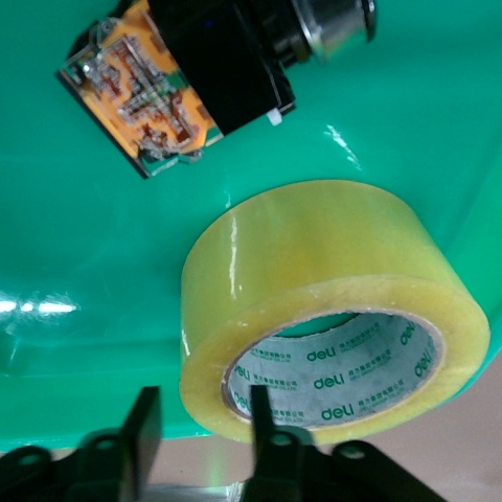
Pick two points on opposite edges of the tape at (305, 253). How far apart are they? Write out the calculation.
Physical size ≈ 10.0 cm
Edges: (182, 309), (484, 315)
Size in pixels = √((484 - 182)² + (315 - 309)²) = 302 px
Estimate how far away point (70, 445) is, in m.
0.202
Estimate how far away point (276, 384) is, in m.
0.187
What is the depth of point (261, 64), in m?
0.088
